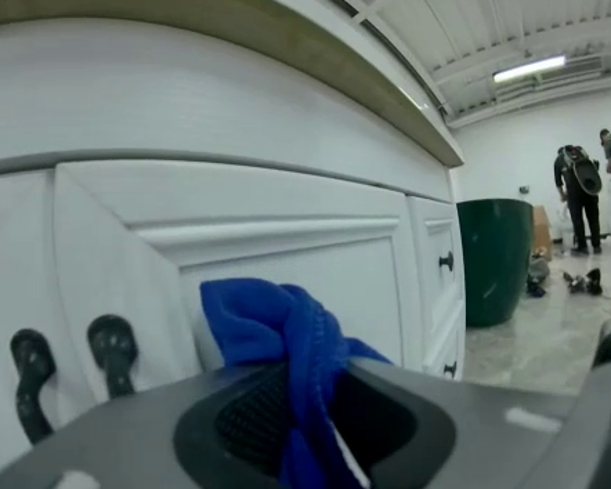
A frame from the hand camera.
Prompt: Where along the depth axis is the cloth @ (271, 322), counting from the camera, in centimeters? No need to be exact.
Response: About 9 cm from the camera.

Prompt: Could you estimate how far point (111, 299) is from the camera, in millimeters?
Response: It's roughly 61 mm from the lens.

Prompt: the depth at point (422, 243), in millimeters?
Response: Its depth is about 244 mm.

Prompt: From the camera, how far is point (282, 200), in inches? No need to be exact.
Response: 5 in, roughly.

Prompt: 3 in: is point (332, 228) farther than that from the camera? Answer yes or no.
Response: yes

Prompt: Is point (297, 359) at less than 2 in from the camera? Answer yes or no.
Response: no

